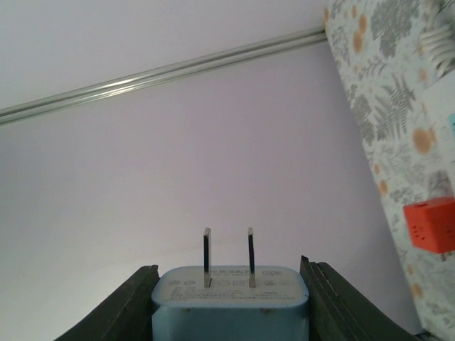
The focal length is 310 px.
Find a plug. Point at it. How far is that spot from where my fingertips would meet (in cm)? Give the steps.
Where the fingertips would meet: at (235, 281), depth ≈ 9.5 cm
Plug: at (226, 302), depth ≈ 7.4 cm
Forward = object depth − fingertip depth = 7.4 − 9.5 = -2.1 cm
Right of the fingertips ≈ -0.3 cm
Down from the fingertips ≈ -0.3 cm
Distance = √(forward² + right² + down²) = √((-2.1)² + (-0.3)² + (-0.3)²) = 2.1 cm
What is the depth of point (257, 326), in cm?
7.3
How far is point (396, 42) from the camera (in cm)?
45.6
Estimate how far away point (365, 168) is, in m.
0.707
